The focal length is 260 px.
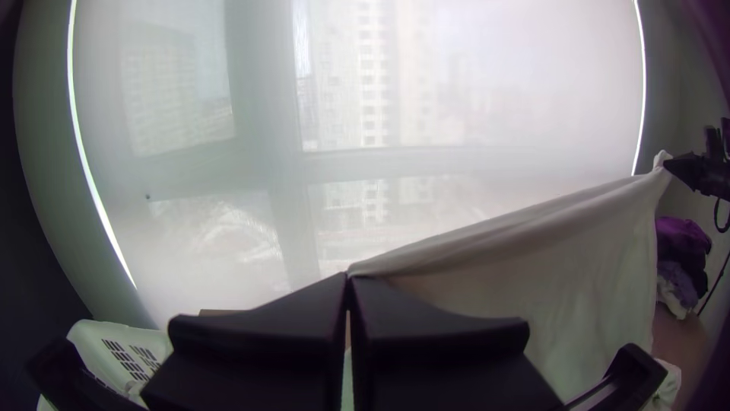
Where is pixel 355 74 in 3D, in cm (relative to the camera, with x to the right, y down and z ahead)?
(1.6, -23.6, 41.4)

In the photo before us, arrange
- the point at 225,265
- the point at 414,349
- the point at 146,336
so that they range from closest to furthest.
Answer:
1. the point at 414,349
2. the point at 146,336
3. the point at 225,265

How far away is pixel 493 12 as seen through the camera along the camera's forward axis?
1.174 feet

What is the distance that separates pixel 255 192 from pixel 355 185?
198mm

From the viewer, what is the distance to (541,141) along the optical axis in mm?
489

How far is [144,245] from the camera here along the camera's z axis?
20.79 inches

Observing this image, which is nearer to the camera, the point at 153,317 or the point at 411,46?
the point at 411,46

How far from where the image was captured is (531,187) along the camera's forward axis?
54.0cm

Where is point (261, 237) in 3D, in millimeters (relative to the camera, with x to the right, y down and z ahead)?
(-181, 58, 540)

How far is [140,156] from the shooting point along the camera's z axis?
43.4 cm

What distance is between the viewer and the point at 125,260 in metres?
0.55

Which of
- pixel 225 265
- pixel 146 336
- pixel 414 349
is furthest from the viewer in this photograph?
pixel 225 265

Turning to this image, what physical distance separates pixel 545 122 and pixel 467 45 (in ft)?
0.91

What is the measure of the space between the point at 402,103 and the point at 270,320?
464 millimetres

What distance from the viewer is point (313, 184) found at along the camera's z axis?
49.9 cm

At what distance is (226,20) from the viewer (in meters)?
0.35

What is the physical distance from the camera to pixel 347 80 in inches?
16.45

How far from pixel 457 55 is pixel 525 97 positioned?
7.68 inches

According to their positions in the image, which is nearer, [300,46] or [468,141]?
[300,46]

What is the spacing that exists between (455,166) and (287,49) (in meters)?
0.40

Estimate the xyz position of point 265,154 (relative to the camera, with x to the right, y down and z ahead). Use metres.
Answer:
(-0.151, -0.104, 0.464)

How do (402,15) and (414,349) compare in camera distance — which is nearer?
(414,349)

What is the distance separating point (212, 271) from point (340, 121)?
0.46 m
